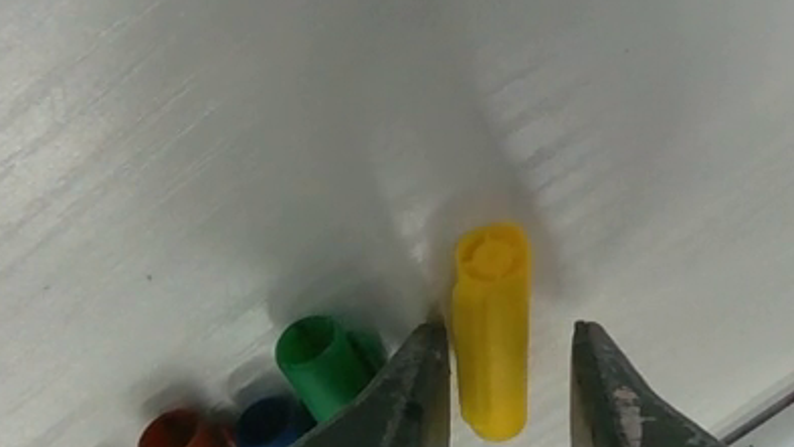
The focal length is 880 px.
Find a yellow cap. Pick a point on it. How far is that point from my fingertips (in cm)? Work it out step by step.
Where the fingertips would meet: pixel (510, 338), depth ~ 14.9 cm
Yellow cap: pixel (491, 251), depth ~ 13.8 cm
Forward = object depth - fingertip depth = 13.8 - 14.9 = -1.1 cm
Right of the fingertips ~ -0.3 cm
Down from the fingertips ~ -1.5 cm
Distance = sqrt(forward**2 + right**2 + down**2) = sqrt((-1.1)**2 + (-0.3)**2 + (-1.5)**2) = 1.9 cm
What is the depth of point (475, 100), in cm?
12.4
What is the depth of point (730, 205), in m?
0.154
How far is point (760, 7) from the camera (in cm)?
13.0
